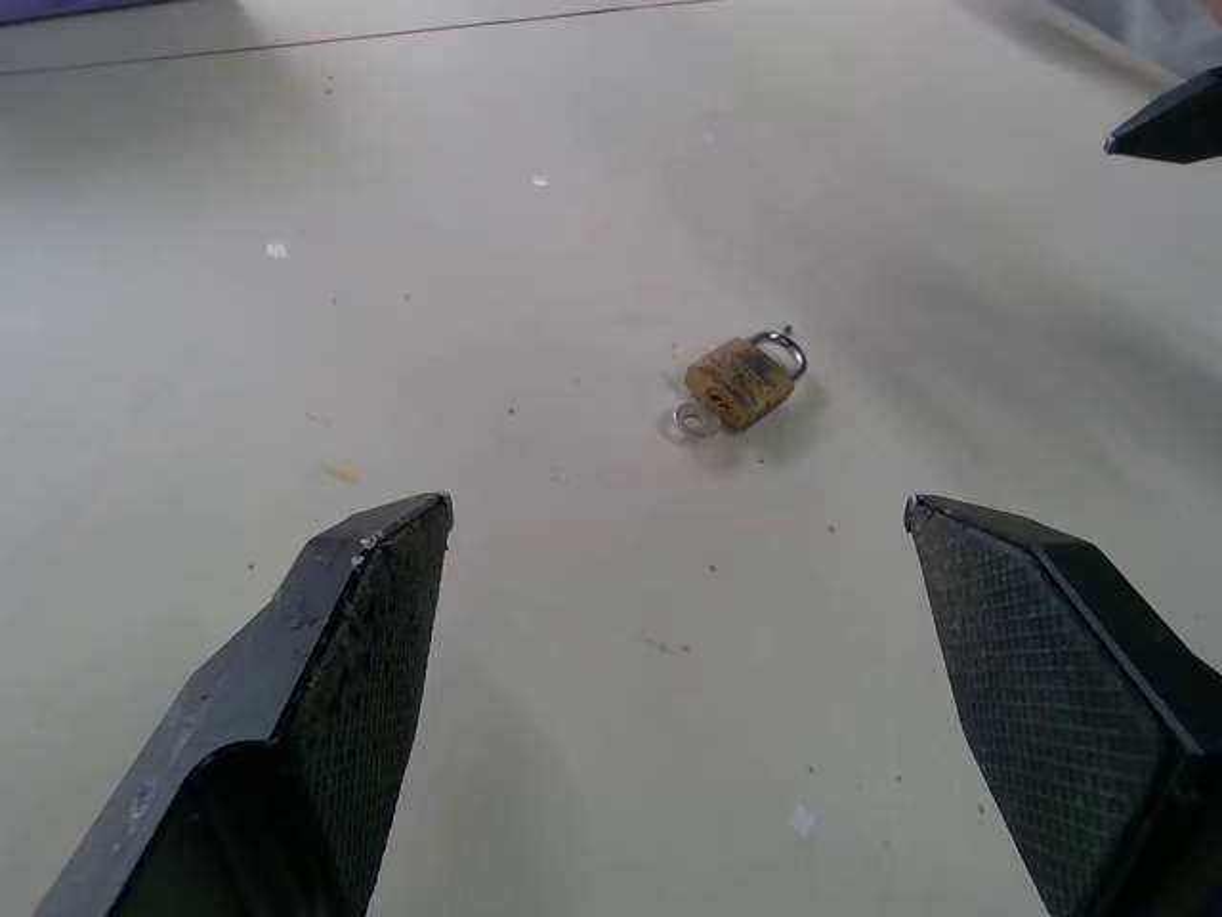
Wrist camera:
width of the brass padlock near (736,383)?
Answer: Maybe 2.3 cm.
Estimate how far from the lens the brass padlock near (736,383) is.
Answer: I'd say 20.7 cm.
